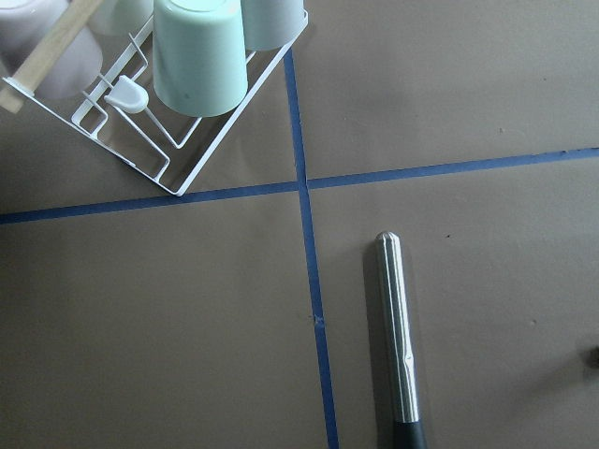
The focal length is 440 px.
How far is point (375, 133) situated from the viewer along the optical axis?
436mm

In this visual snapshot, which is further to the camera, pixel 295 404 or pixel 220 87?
pixel 295 404

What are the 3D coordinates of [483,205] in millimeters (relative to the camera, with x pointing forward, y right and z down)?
(428, 180, -21)

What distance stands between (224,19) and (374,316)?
286mm

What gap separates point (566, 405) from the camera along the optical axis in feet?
1.342

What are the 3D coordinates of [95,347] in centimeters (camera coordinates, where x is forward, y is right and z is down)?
(41.4, -19.4, 11.5)

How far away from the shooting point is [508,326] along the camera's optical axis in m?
0.416

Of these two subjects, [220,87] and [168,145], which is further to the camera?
[168,145]

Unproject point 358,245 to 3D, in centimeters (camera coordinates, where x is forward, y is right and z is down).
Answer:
(42.4, 5.7, 1.8)

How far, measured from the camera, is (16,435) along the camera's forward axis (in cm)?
40.6

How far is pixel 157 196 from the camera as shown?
42.9 cm

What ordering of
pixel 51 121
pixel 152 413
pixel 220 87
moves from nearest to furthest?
pixel 220 87, pixel 152 413, pixel 51 121

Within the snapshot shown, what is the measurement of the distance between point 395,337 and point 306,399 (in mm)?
103

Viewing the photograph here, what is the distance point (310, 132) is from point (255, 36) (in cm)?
11.7

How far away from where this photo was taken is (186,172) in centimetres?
43.0

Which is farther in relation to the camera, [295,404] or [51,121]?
[51,121]

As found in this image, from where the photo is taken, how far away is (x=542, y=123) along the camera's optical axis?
436 mm

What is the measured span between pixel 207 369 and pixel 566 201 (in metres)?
0.386

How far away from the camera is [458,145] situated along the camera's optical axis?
434 mm

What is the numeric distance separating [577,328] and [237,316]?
1.069 ft

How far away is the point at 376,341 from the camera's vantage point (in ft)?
1.361

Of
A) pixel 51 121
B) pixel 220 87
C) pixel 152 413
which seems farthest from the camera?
pixel 51 121

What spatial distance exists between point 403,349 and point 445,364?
51mm
